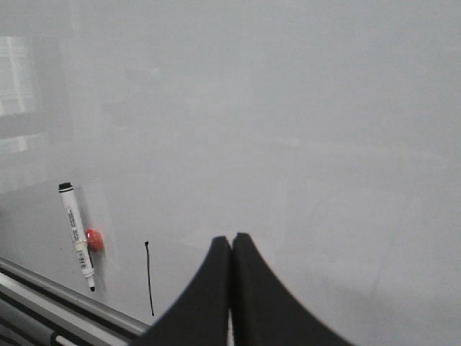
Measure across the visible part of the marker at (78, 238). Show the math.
Physical size ≈ 13.8 cm
Endpoints: (64, 183), (92, 290)
Size in pixels = √((92 − 64)² + (290 − 183)²) = 111 px
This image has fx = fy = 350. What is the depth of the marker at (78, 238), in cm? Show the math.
Distance = focal length × physical size ÷ size in pixels = 350 × 13.8 ÷ 111 = 43.5 cm
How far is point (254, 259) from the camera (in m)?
0.095
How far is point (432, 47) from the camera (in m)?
0.204
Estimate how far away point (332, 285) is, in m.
0.278
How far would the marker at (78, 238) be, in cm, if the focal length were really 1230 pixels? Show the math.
Distance = focal length × physical size ÷ size in pixels = 1230 × 13.8 ÷ 111 = 152.9 cm
